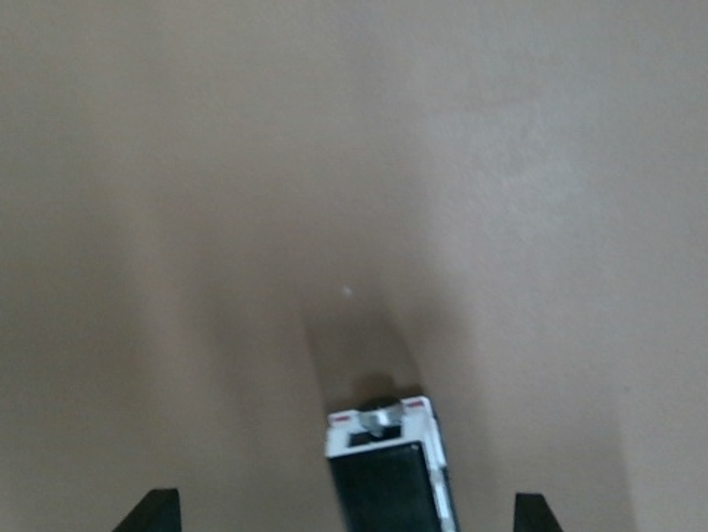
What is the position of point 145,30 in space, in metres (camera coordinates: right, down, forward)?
(-0.098, -0.111, 0.281)

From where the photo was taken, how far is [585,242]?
26.4 cm

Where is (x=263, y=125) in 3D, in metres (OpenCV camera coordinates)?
(-0.043, -0.067, 0.278)

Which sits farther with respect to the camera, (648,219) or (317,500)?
(317,500)

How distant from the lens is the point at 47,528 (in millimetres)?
312

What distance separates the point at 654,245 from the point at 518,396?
0.097 m

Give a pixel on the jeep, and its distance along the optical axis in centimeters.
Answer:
[399, 526], 23.7 centimeters

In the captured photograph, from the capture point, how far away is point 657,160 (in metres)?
0.257

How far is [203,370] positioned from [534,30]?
0.750 ft

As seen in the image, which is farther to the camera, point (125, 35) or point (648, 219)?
point (125, 35)

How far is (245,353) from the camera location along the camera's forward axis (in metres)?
0.289

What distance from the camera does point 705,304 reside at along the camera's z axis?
260 mm

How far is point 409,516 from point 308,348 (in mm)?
95

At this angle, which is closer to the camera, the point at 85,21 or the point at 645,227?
the point at 645,227

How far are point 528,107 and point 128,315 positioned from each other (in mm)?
221

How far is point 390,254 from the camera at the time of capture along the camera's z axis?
27.6 cm

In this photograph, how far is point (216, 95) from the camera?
0.279 metres

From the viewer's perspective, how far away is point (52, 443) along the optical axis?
306 millimetres
